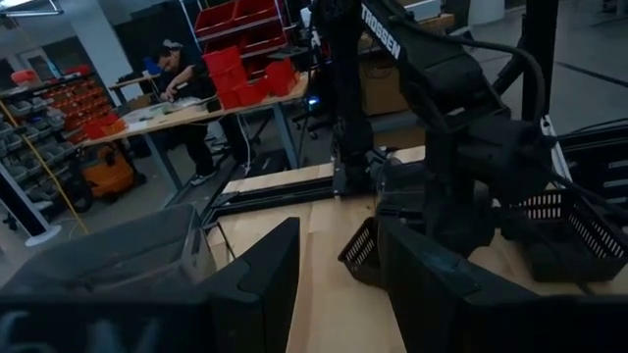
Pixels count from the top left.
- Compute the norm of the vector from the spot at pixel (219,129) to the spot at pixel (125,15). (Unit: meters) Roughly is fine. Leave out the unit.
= 2.5
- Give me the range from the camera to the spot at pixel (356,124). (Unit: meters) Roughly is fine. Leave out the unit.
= 0.6
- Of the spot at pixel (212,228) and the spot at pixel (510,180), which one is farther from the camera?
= spot at pixel (212,228)
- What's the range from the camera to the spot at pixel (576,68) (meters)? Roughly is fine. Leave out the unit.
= 3.3
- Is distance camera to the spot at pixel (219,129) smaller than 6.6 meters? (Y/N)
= Y
